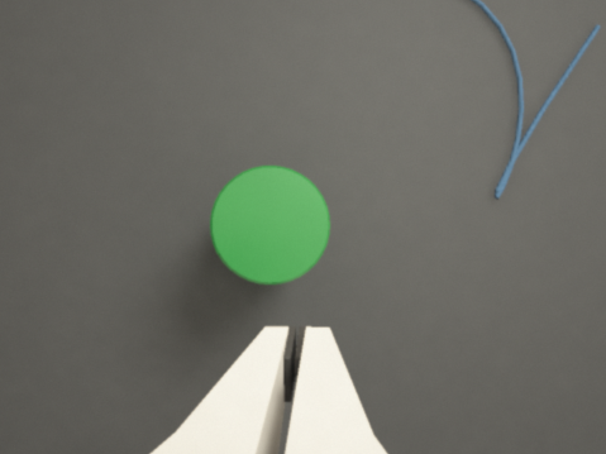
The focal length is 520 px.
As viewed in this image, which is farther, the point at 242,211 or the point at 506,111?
the point at 506,111

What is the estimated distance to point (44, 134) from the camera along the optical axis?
0.266 meters

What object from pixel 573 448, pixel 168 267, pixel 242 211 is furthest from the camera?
pixel 573 448

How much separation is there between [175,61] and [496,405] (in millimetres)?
258

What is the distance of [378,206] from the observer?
0.286m

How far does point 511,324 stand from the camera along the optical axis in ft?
0.954

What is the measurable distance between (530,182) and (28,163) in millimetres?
274

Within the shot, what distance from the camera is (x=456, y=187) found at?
293mm

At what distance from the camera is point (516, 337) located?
0.290m

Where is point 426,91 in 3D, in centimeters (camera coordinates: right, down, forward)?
(7.2, -7.9, 29.5)

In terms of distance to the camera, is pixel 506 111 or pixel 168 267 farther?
pixel 506 111

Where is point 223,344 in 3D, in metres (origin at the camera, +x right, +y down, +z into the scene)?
(-0.040, 0.060, 0.269)

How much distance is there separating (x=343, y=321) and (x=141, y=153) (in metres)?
0.138

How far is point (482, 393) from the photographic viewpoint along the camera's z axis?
285 mm

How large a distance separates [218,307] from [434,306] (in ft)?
0.386

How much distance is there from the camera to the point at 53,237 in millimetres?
263

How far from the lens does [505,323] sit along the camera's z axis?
11.43 inches
